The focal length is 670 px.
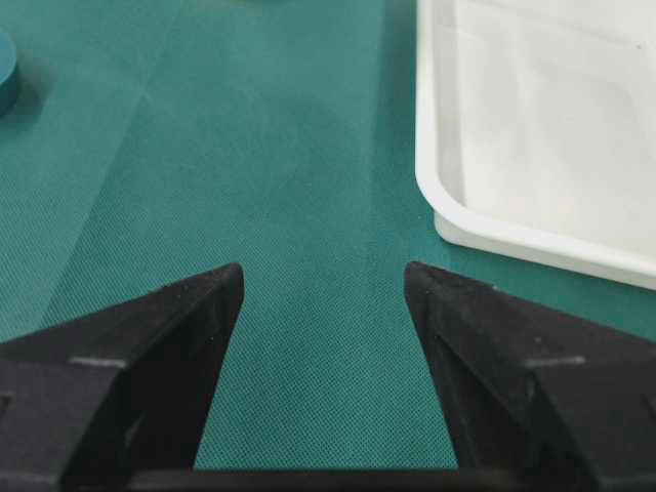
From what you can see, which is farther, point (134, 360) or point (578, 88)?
point (578, 88)

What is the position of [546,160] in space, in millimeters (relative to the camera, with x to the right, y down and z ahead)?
(132, -56, 395)

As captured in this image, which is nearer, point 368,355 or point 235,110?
point 368,355

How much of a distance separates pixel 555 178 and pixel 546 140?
0.114 feet

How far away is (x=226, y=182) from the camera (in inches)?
12.84

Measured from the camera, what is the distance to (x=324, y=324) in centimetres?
29.0

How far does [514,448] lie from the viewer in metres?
0.100

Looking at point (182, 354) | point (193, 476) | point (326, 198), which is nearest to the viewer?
point (193, 476)

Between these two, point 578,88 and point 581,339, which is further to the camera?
point 578,88

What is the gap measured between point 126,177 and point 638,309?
10.37 inches

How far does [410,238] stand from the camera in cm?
33.3

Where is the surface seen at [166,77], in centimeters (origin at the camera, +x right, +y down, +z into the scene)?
(-8.6, -9.7, 36.3)

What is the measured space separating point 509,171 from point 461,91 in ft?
0.234

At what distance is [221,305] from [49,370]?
53 mm

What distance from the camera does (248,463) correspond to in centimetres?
24.6

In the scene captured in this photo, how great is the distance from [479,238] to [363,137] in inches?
3.71

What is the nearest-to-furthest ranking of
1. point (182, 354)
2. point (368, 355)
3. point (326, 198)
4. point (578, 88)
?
point (182, 354) < point (368, 355) < point (326, 198) < point (578, 88)

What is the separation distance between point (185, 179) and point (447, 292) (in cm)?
21.6

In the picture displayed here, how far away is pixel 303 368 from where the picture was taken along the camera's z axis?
275mm

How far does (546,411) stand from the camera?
0.285 feet

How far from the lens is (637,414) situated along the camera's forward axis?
79 millimetres

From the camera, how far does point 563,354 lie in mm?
94

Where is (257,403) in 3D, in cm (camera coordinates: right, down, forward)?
(-2.6, 5.8, 26.1)
